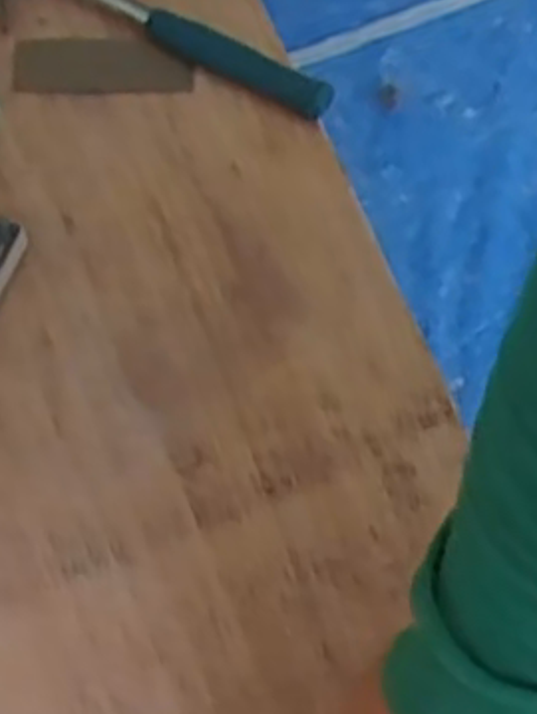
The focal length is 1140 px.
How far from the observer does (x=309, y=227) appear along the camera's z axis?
28.88 inches

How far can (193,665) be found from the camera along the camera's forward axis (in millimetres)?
587

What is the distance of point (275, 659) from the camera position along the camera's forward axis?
1.949ft

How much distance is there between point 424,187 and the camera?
4.980ft

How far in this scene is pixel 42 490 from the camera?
630 millimetres

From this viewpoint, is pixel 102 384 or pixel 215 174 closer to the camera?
pixel 102 384

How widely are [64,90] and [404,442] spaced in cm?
32.8

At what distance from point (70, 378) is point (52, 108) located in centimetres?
21.0

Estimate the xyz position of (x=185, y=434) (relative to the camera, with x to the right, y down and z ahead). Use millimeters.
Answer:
(-47, 44, 643)

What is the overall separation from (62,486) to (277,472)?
121mm

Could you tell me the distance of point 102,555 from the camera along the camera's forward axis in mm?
621

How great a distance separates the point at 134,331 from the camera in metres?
0.66

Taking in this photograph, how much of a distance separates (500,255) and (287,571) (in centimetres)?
92.6

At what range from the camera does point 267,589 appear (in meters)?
0.62

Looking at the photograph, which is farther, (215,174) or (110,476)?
(215,174)

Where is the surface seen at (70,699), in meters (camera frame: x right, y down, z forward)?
(-0.104, 0.181, 0.580)

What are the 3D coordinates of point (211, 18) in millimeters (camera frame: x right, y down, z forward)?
(-39, -220, 767)

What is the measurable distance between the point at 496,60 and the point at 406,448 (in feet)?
3.61

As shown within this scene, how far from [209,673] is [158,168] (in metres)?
0.32

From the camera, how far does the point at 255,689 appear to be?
0.58 m
